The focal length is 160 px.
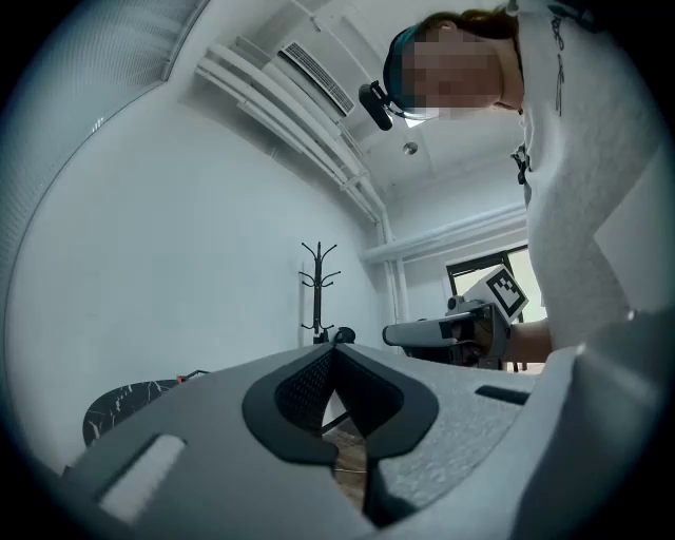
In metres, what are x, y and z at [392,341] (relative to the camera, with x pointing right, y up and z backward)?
(0.070, -0.091, -0.180)

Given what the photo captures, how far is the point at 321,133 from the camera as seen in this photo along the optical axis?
1.269 meters

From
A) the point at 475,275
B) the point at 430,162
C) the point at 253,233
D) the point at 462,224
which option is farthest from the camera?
the point at 430,162

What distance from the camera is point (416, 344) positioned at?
0.550ft

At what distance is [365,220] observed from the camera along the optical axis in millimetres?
2847

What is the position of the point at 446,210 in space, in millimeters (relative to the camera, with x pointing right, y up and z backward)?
(1675, 871, -2050)

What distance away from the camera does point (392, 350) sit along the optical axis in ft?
6.858

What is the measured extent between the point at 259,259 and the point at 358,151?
184.1cm

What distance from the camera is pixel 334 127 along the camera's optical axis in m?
1.285

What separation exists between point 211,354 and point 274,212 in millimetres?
1152

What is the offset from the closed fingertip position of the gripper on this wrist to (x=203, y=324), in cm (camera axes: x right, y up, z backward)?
(-74.0, -25.9, -59.0)

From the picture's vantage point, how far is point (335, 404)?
123.4cm

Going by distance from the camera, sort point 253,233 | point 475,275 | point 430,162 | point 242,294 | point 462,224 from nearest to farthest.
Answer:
point 242,294
point 253,233
point 462,224
point 475,275
point 430,162

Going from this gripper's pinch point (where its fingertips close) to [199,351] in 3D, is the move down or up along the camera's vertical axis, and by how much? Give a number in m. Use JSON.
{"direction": "down", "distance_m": 0.400}

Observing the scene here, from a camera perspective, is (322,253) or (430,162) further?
(430,162)

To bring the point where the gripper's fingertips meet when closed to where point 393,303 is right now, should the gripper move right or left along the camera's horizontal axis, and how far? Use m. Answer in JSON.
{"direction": "right", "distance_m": 0.801}

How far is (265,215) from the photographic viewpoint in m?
1.208

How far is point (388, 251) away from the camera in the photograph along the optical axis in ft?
6.976

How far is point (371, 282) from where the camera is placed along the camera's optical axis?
246.6cm

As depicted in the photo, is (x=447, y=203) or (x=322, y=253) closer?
(x=322, y=253)

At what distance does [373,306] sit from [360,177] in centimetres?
180.7

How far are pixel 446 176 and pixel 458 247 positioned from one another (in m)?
1.286

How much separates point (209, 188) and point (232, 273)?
2.061 ft

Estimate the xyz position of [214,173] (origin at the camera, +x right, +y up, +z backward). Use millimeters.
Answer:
(-888, 693, -898)

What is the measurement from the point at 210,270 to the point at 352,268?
1631mm

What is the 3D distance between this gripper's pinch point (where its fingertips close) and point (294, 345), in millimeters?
1209

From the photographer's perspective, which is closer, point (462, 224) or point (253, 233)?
point (253, 233)
